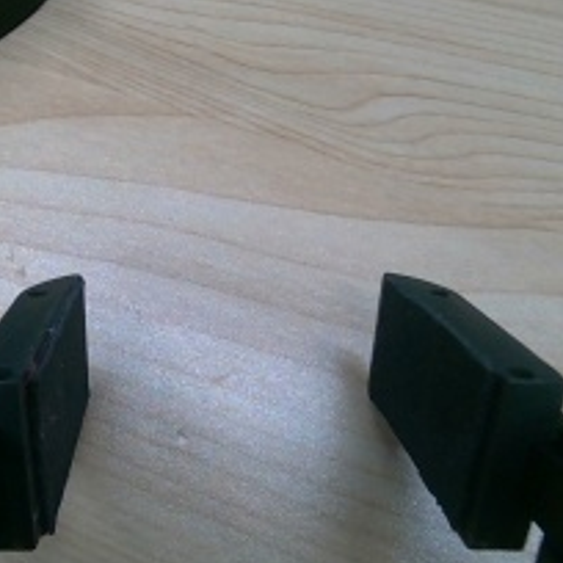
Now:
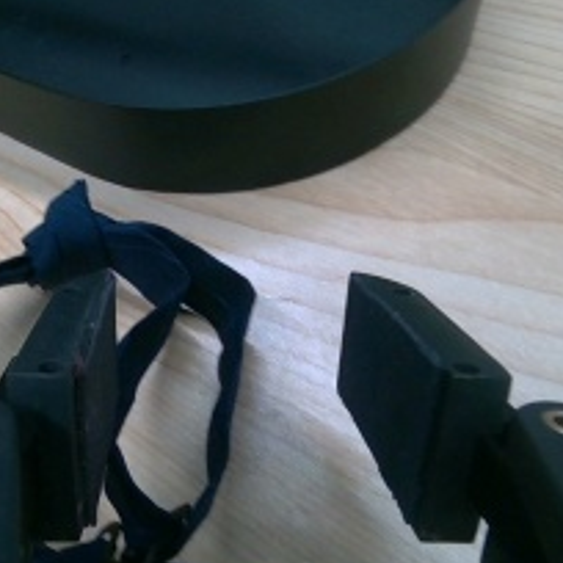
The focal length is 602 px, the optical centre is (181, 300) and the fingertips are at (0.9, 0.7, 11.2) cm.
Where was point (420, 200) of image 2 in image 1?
[3, 104]
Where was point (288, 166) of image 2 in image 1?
out of view
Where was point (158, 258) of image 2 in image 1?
out of view
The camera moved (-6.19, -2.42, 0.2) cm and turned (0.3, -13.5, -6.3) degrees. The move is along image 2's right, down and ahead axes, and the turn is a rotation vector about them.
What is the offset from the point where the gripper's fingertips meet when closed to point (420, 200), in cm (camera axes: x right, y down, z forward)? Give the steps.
Match in image 1: (3, 104)
Lens distortion: small
Without the rotation = (3, 104) rotated by (-0.3, 13.5, 6.3) degrees = (171, 104)
Parallax in x = 171 - 420 = -249 px
Pixels from centre = 171 - 181 = -10 px
Depth = (focal length * move right - pixels from centre * move ahead) / parallax = (602 * (-6.19) - (-10) * 0.2) / (-249) = (-3726.38 - (-2)) / (-249) = -3724.38 / (-249) = 15.0 cm
Right of the camera = (x - centre x) * depth / focal length = (420 - 181) * 15.0 / 602 = 6.0 cm
Down from the camera = (y - centre y) * depth / focal length = (200 - 300) * 15.0 / 602 = -2.5 cm
From the fingertips = (right, down, depth) - fingertips = (6.0, -2.5, 15.0) - (0.9, 0.7, 11.2) = (5.1, -3.2, 3.8) cm
Would closing now pinch that exact spot? no
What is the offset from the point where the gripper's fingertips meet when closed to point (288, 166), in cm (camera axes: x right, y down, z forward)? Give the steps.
Match in image 1: out of view, so can't triangulate
Depth by eye: about 15.2 cm
Right of the camera = (x - centre x) * depth / focal length = (288 - 181) * 15.2 / 602 = 2.7 cm
Down from the camera = (y - centre y) * depth / focal length = (166 - 300) * 15.2 / 602 = -3.4 cm
From the fingertips = (right, down, depth) - fingertips = (2.7, -3.4, 15.2) - (0.9, 0.7, 11.2) = (1.8, -4.1, 4.0) cm
Would closing now pinch that exact spot? no
